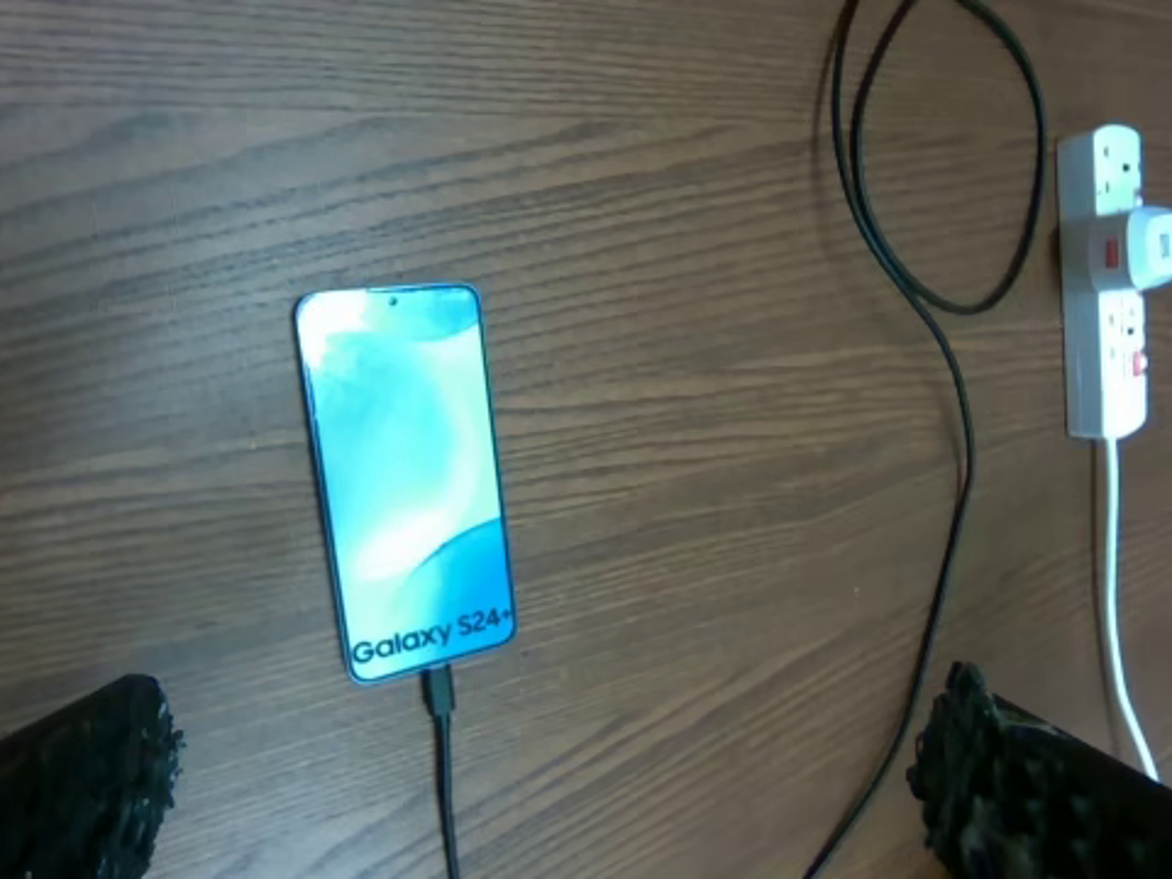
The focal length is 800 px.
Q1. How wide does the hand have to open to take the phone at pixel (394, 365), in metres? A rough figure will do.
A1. Best guess: 0.07 metres.

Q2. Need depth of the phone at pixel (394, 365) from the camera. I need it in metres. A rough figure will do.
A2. Maybe 0.32 metres.

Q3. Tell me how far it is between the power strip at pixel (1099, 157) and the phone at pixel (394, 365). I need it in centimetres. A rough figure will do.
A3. I'd say 48 centimetres.

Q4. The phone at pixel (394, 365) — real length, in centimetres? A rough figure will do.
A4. Best guess, 16 centimetres.

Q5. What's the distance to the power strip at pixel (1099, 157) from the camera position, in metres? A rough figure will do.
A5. Its depth is about 0.51 metres.

